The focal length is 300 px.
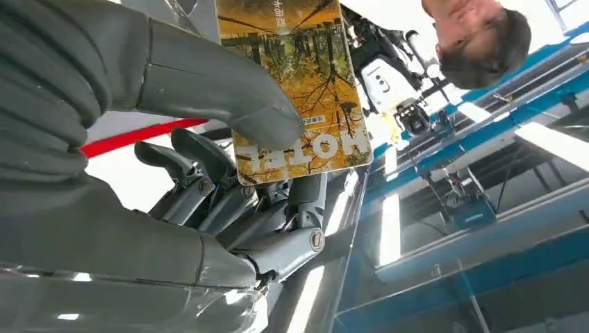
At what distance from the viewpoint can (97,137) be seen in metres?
0.985

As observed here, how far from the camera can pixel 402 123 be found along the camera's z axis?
216.1cm
